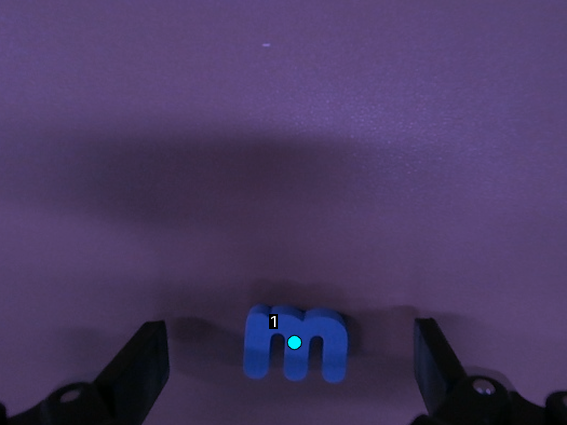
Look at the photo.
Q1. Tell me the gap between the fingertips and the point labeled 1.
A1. approx. 2.3 cm

